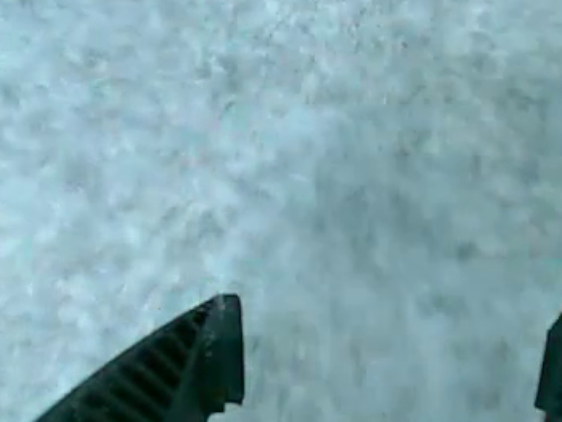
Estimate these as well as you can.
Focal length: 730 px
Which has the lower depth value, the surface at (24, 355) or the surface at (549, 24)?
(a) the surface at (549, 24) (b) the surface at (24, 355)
a
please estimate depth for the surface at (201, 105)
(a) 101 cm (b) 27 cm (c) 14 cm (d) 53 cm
c
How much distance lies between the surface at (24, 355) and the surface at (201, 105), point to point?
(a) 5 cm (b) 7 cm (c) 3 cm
b
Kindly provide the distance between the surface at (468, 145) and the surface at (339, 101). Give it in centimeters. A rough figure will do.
3 cm
